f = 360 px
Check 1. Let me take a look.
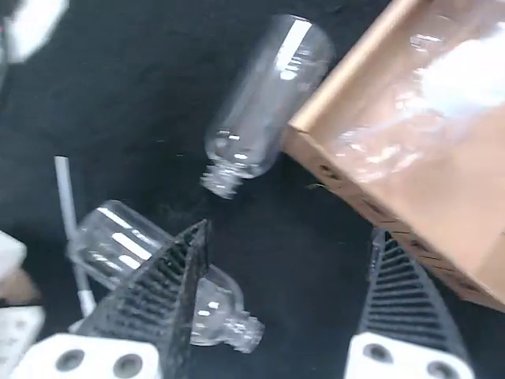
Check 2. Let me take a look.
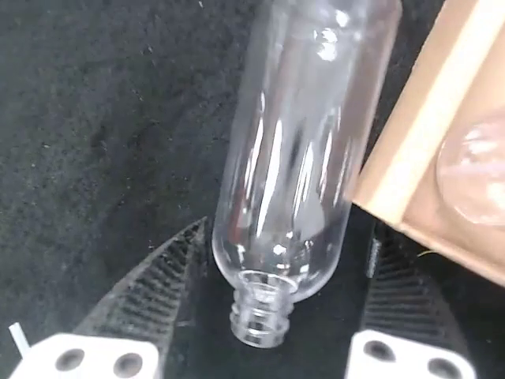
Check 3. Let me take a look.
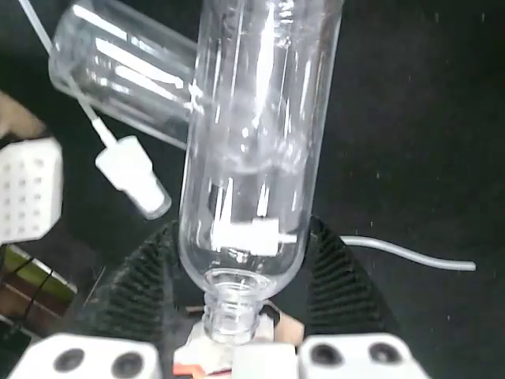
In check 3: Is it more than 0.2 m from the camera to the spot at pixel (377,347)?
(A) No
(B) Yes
A
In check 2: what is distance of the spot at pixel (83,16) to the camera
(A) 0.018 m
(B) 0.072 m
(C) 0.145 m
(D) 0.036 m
C
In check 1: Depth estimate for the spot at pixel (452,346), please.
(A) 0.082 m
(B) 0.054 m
A
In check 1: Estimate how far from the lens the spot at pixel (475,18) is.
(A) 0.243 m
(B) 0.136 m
A
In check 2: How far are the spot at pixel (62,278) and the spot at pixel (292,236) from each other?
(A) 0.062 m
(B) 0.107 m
B
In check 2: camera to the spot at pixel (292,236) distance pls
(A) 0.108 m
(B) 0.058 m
A
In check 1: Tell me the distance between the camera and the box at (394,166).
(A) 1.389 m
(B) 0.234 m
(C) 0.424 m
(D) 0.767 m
B
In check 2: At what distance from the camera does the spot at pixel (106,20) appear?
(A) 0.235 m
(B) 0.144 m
B
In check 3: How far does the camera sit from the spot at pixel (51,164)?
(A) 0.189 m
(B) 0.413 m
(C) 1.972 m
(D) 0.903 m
A
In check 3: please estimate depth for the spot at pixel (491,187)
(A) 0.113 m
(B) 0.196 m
B
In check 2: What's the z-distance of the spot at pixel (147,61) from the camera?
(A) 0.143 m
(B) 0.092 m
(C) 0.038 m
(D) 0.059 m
A
